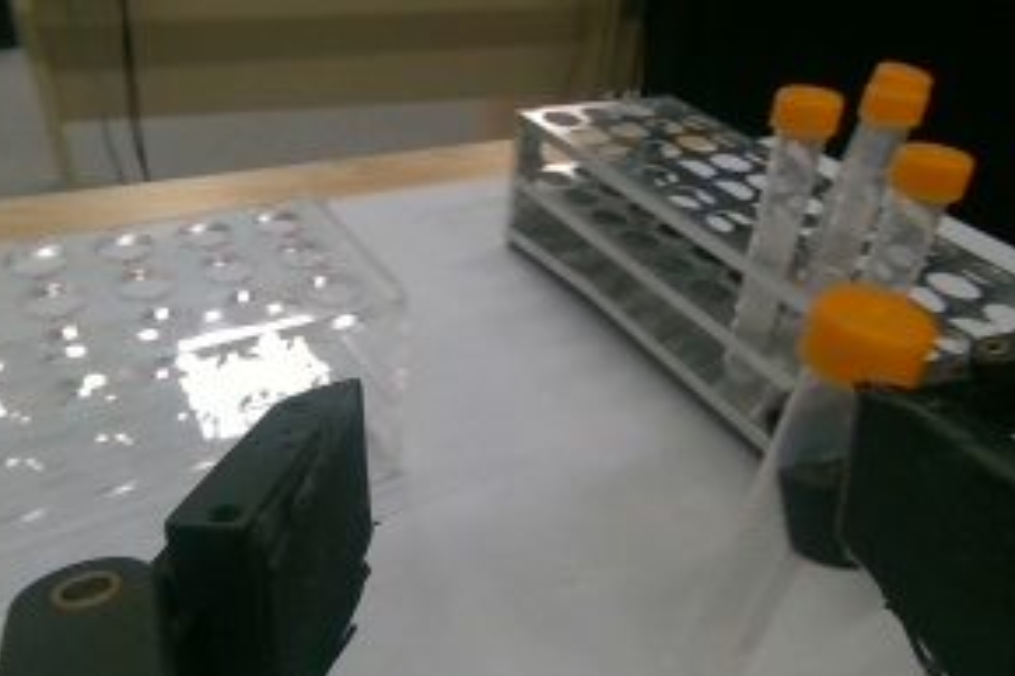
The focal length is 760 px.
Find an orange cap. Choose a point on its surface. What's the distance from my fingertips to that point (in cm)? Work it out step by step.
Where the fingertips would meet: at (596, 433), depth ≈ 11.2 cm
Orange cap: at (866, 341), depth ≈ 12.6 cm
Forward = object depth - fingertip depth = 12.6 - 11.2 = 1.4 cm
Right of the fingertips ≈ 4.6 cm
Down from the fingertips ≈ -1.5 cm
Total distance = √(forward² + right² + down²) = √(1.4² + 4.6² + (-1.5)²) = 5.0 cm
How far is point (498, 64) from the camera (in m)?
1.651
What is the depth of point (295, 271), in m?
0.235
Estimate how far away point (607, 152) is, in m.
0.338
